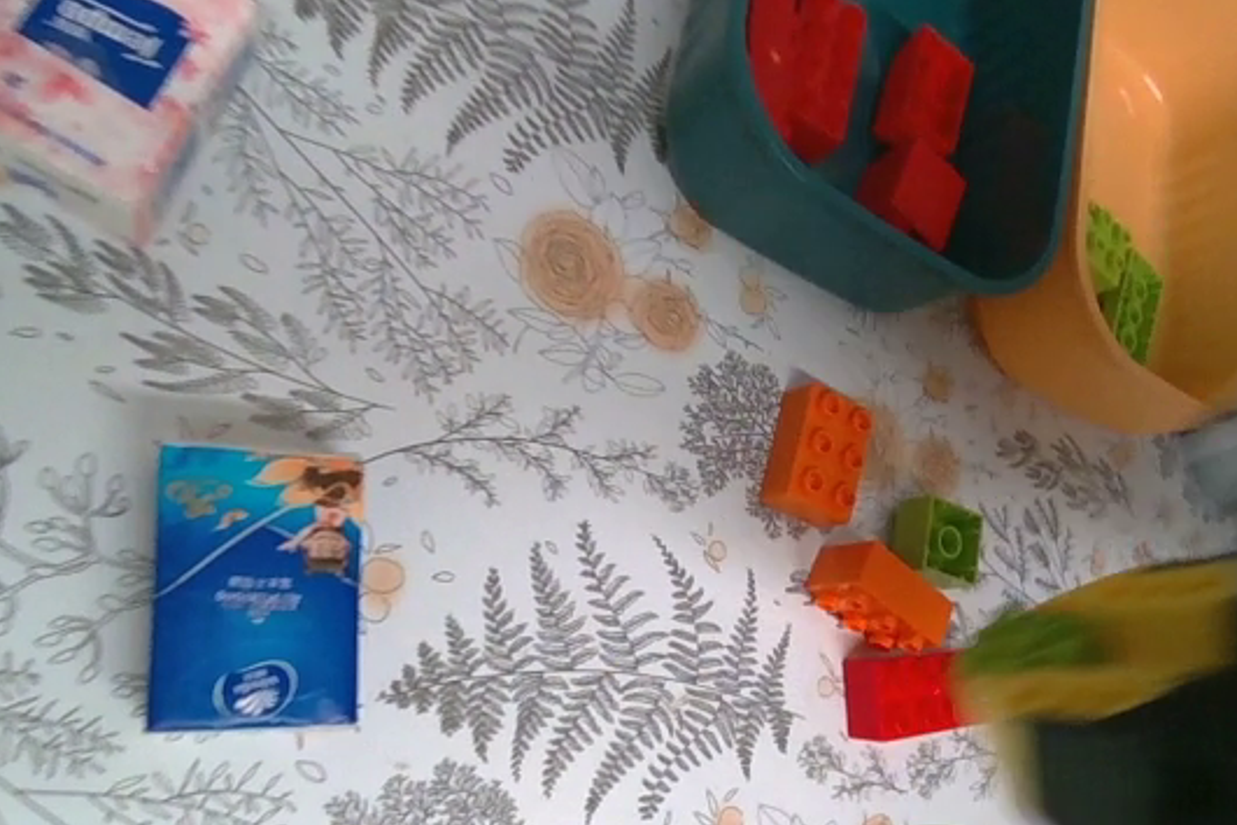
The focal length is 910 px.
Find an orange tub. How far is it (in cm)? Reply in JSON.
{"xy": [1191, 106], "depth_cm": 50.1}
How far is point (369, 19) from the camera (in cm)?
29.5
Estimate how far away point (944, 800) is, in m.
0.39
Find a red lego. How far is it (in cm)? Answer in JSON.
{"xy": [895, 688], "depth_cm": 35.4}
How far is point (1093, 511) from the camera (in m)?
0.46
